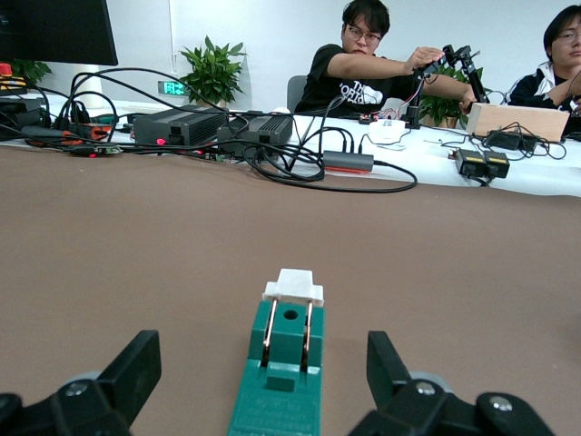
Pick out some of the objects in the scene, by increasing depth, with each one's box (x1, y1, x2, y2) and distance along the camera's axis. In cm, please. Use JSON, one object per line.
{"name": "green plastic connector", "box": [228, 301, 325, 436], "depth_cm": 18.2}
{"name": "gray power supply box", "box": [217, 111, 293, 158], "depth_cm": 69.0}
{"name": "black power adapter", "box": [455, 149, 488, 177], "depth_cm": 69.6}
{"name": "black power adapter", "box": [484, 151, 509, 179], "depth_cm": 69.9}
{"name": "gray power supply box", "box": [133, 104, 228, 146], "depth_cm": 70.4}
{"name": "black computer monitor", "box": [0, 0, 118, 65], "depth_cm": 71.7}
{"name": "black power adapter", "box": [486, 131, 538, 153], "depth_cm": 97.3}
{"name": "light wooden box", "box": [466, 103, 570, 142], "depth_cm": 106.1}

